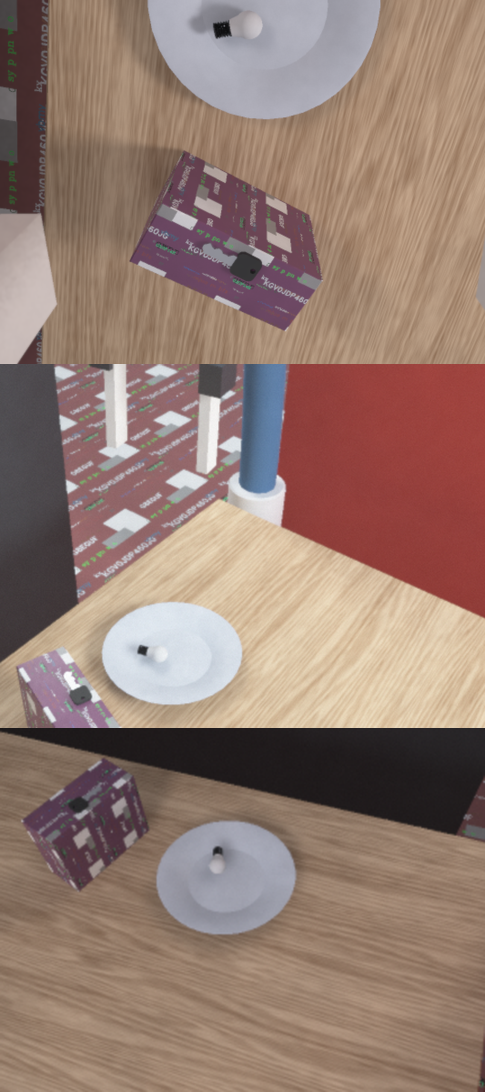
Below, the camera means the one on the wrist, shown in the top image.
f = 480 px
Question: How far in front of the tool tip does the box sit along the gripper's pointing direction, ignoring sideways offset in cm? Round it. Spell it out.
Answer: Twenty-one centimetres.

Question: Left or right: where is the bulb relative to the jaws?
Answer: Left.

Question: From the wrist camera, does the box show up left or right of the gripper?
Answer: Left.

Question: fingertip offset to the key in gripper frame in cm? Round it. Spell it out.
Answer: Left two centimetres, down twelve centimetres and forward twenty centimetres.

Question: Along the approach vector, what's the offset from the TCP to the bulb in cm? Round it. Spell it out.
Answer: Twenty-seven centimetres.

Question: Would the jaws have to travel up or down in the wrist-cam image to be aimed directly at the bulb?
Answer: Up.

